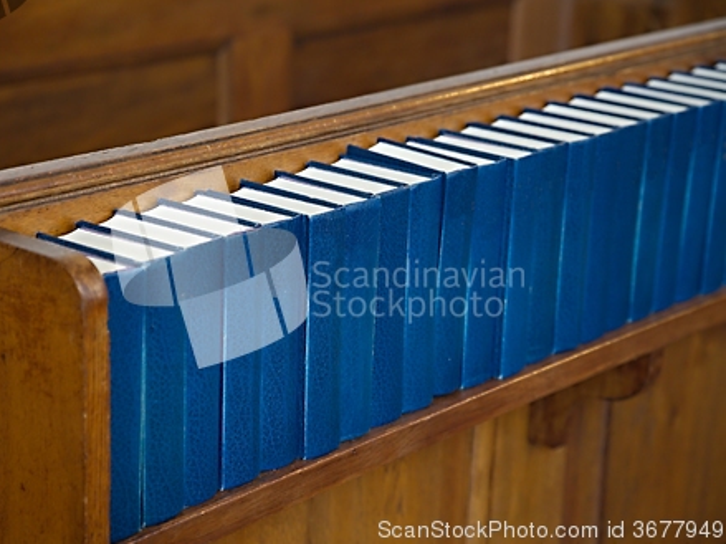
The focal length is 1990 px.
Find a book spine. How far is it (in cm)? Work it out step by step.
Pixel: (124, 409)
Opposite edges: (114, 273), (124, 538)
Span in pixels = sqrt((124 - 114)^2 + (538 - 273)^2) = 265 px
Physical span: about 18.0 cm
Depth = focal length * physical span / span in pixels = 1990 * 18.0 / 265 = 135.2 cm
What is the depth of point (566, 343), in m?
1.721
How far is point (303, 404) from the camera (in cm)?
147.7
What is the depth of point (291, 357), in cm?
145.6
